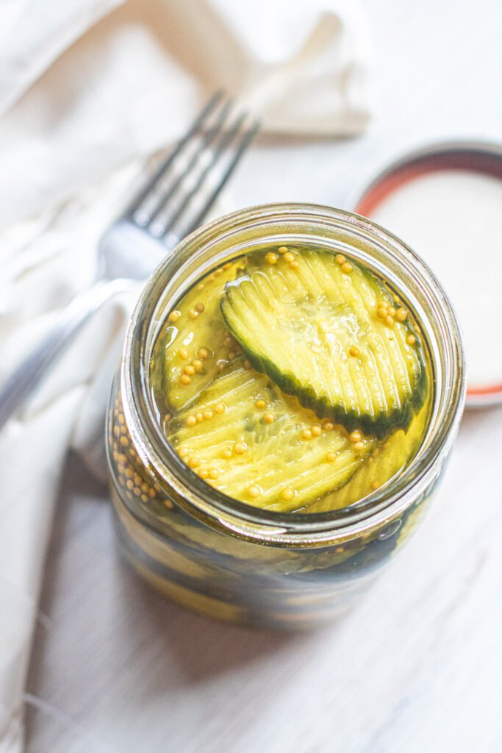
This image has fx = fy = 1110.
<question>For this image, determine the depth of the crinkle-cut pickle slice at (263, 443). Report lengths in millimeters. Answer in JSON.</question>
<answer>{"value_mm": 251}</answer>
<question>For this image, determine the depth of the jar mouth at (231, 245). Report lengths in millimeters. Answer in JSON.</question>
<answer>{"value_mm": 269}</answer>
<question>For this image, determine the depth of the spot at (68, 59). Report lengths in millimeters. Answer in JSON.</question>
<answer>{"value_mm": 358}</answer>
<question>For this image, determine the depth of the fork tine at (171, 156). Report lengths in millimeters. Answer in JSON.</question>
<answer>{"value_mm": 366}</answer>
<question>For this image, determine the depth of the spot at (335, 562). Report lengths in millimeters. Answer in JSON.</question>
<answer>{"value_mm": 259}</answer>
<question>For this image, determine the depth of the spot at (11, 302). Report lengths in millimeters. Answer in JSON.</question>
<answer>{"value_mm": 352}</answer>
